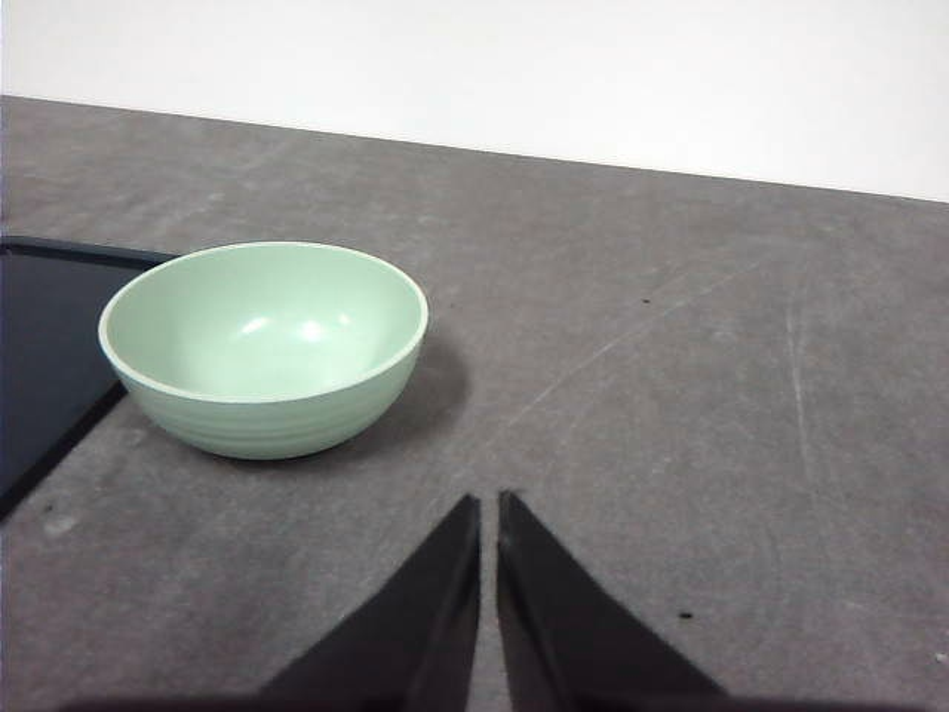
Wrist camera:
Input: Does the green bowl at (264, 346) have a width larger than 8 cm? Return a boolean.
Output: True
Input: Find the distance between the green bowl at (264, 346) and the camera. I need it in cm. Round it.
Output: Approximately 36 cm
